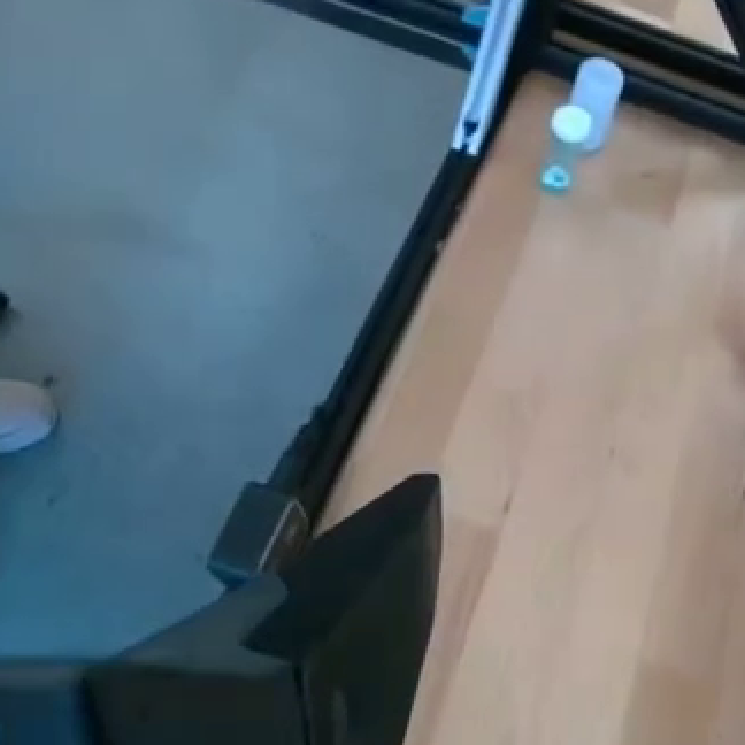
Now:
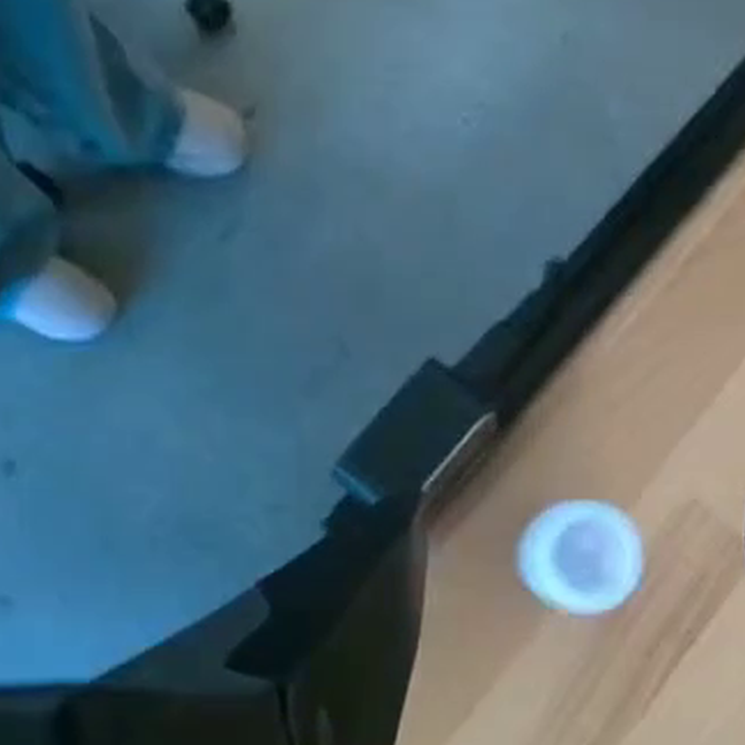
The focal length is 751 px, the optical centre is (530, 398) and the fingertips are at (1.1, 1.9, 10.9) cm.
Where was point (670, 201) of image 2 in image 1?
[379, 348]
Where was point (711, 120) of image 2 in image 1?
[391, 291]
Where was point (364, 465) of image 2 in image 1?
[233, 552]
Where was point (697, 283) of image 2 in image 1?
[412, 388]
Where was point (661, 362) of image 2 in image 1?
[403, 441]
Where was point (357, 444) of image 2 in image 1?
[224, 544]
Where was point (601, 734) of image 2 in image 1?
[439, 679]
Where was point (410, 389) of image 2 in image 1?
[246, 502]
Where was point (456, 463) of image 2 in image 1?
[284, 539]
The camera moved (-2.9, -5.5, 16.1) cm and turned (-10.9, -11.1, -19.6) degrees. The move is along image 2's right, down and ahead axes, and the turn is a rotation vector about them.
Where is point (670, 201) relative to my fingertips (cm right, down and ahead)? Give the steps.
Same point in image 1: (379, 348)
Lens distortion: small
Without the rotation = (379, 348) rotated by (10.9, 11.1, 19.6) degrees = (572, 181)
Shift in x = 572 - 670 = -98 px
Pixels from centre = 572 - 530 = 42 px
Depth = (focal length * move right - pixels from centre * move ahead) / shift = (751 * (-2.9) - 42 * 16.1) / (-98) = (-2177.9 - 676.2) / (-98) = -2854.1 / (-98) = 29.1 cm
Right of the camera = (x - centre x) * depth / focal length = (670 - 530) * 29.1 / 751 = 5.4 cm
Down from the camera = (y - centre y) * depth / focal length = (201 - 398) * 29.1 / 751 = -7.6 cm
Offset = (right, down, depth) - fingertips = (5.4, -7.6, 29.1) - (1.1, 1.9, 10.9) = (4.3, -9.5, 18.2) cm
Is that point where the fingertips would close? no
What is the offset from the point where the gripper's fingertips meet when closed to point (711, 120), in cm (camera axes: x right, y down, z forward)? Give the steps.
Same point in image 1: (391, 291)
Lens distortion: small
Without the rotation = (391, 291) rotated by (10.9, 11.1, 19.6) degrees = (603, 126)
Shift in x = 603 - 711 = -108 px
Pixels from centre = 603 - 530 = 73 px
Depth = (focal length * move right - pixels from centre * move ahead) / shift = (751 * (-2.9) - 73 * 16.1) / (-108) = (-2177.9 - 1175.3) / (-108) = -3353.2 / (-108) = 31.0 cm
Right of the camera = (x - centre x) * depth / focal length = (711 - 530) * 31.0 / 751 = 7.5 cm
Down from the camera = (y - centre y) * depth / focal length = (120 - 398) * 31.0 / 751 = -11.5 cm
Offset = (right, down, depth) - fingertips = (7.5, -11.5, 31.0) - (1.1, 1.9, 10.9) = (6.4, -13.4, 20.1) cm
Is that point where the fingertips would close? no
